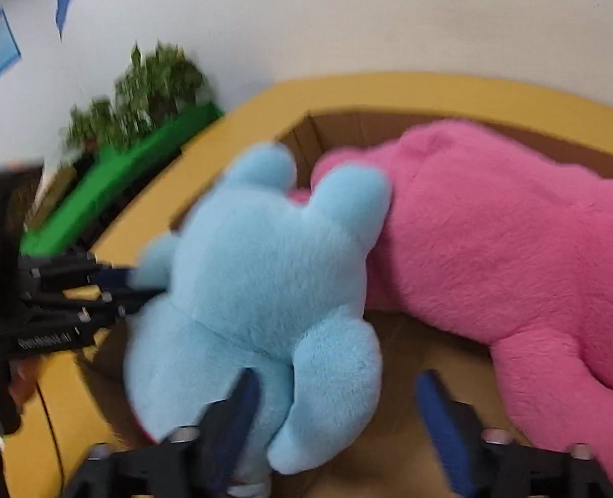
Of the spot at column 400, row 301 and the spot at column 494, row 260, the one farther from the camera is the spot at column 400, row 301.
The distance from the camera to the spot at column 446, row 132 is 157 mm.
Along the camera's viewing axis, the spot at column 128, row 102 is 908 mm out.
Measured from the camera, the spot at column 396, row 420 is 162 mm away.
